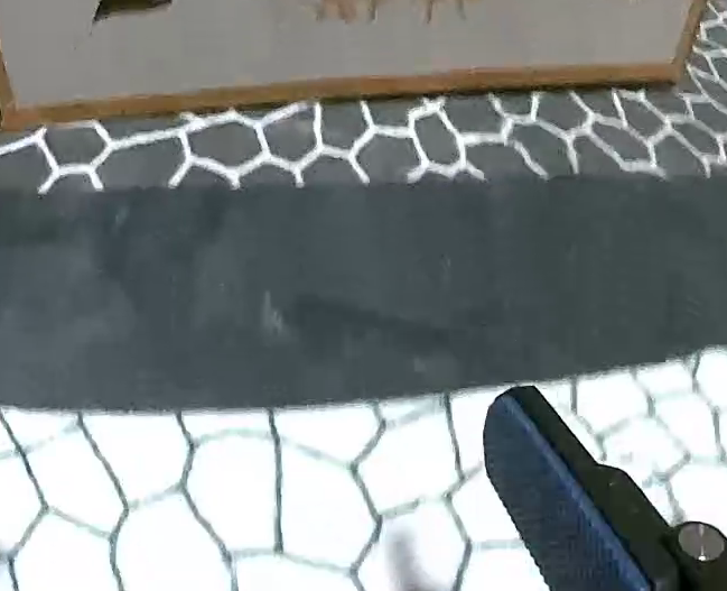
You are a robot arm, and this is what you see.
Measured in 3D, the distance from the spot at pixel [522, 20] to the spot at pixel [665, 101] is 0.089m.
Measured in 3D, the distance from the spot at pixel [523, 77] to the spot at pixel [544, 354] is 0.137m.
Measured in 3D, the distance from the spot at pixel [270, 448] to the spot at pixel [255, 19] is 0.148m.
